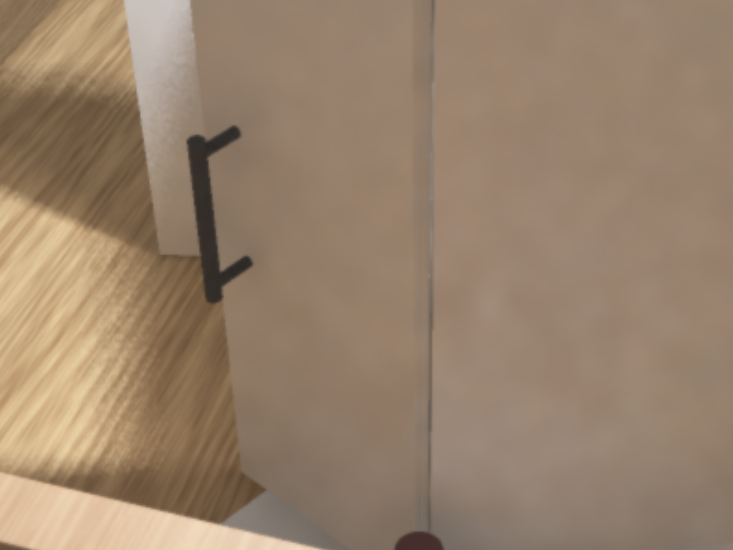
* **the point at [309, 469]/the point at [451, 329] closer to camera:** the point at [451, 329]
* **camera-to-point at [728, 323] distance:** 89.3 cm
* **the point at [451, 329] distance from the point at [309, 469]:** 20.7 cm
